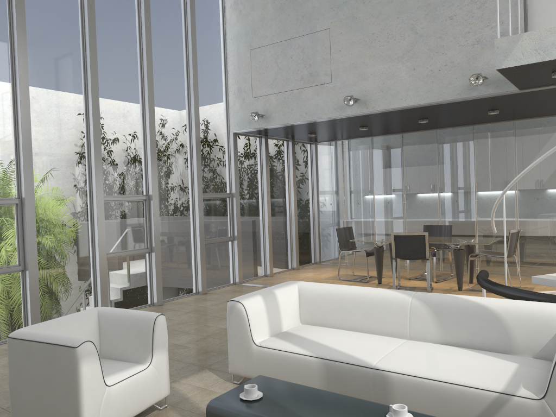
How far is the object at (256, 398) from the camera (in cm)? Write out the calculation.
Edges: (239, 396), (262, 395)
True size ~ 13.4 cm
Size in the image = sqrt((262 - 239)**2 + (396 - 395)**2) = 23 px
Focal length ~ 480 px
Depth = focal length * true size / size in the image = 480 * 13.4 / 23 = 279.7 cm
